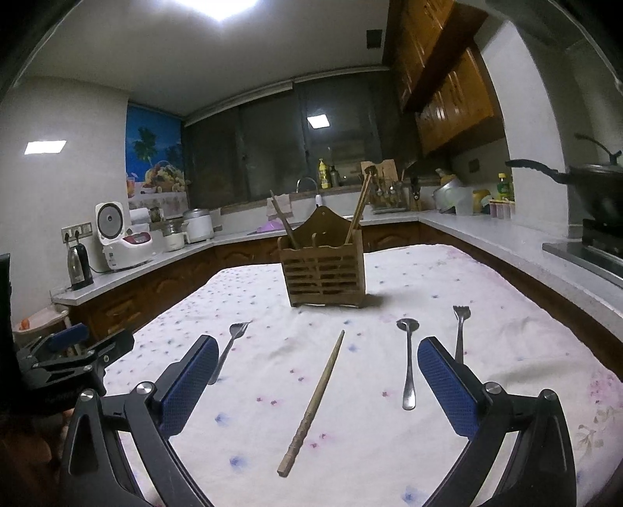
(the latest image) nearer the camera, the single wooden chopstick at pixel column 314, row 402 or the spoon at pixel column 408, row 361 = The single wooden chopstick.
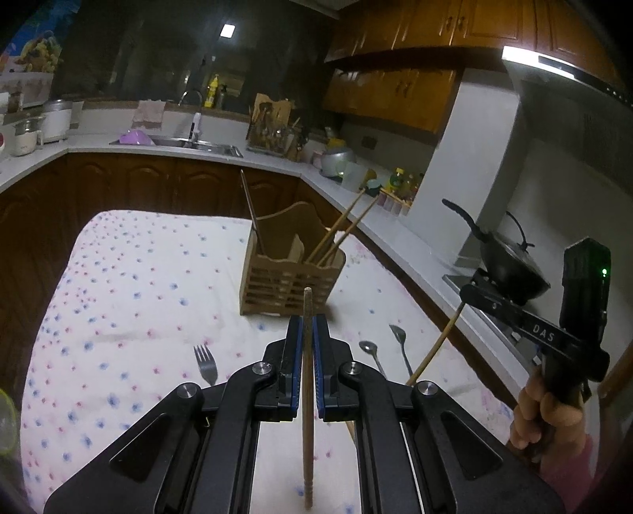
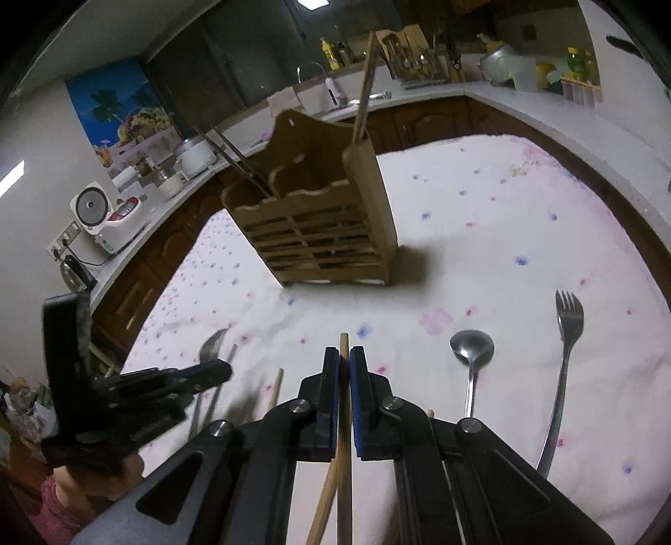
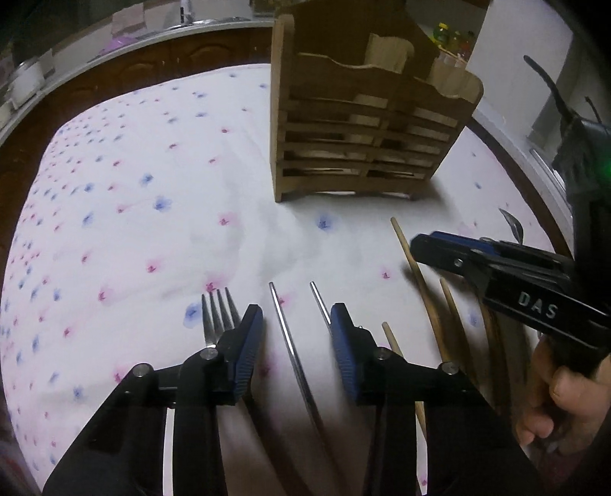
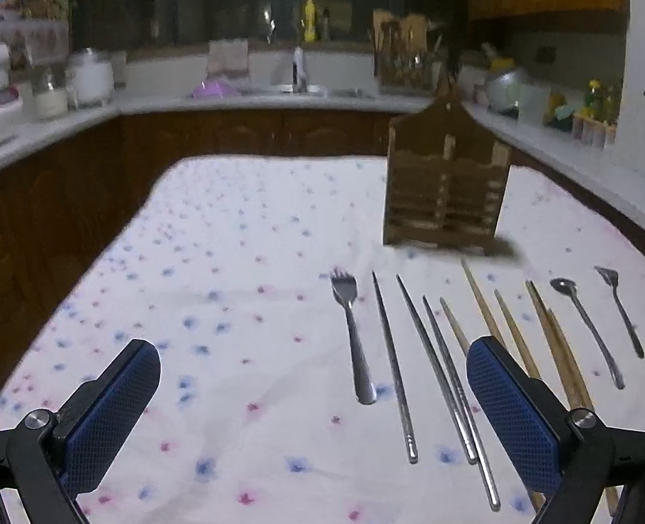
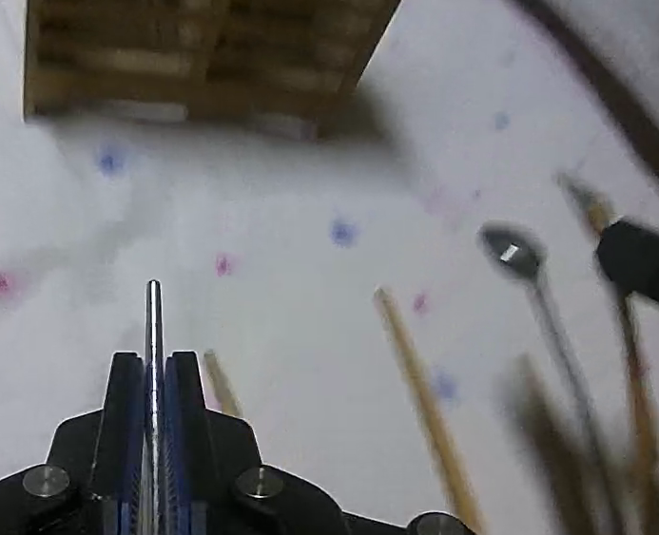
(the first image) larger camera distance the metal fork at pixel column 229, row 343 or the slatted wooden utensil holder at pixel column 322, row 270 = The slatted wooden utensil holder.
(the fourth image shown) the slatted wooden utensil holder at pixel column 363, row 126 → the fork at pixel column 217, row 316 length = 0.15 meters.
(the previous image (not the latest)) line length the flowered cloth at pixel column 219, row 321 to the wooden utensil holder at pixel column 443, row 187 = 0.28 meters.
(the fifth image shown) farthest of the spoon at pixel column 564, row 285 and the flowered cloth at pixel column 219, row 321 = The spoon.
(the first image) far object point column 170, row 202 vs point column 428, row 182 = Point column 170, row 202.
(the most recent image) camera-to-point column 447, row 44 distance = 0.39 meters.
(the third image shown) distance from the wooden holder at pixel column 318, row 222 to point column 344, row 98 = 1.53 meters.
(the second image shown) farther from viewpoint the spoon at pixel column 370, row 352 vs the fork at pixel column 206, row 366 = The spoon.
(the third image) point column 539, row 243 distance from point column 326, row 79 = 1.58 meters.
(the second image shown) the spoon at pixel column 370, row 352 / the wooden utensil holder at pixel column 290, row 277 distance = 0.20 meters.
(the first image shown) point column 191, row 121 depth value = 2.07 meters.
